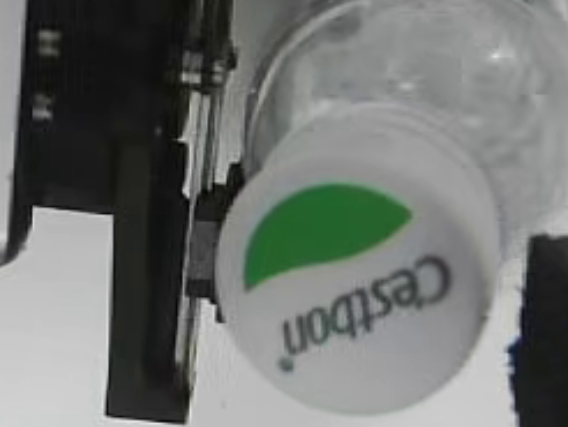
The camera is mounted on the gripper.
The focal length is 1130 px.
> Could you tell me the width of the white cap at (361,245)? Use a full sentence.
The real width of the white cap at (361,245) is roughly 1.3 inches.
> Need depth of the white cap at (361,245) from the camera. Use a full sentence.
Looking through the camera, the white cap at (361,245) is about 4.6 inches away.
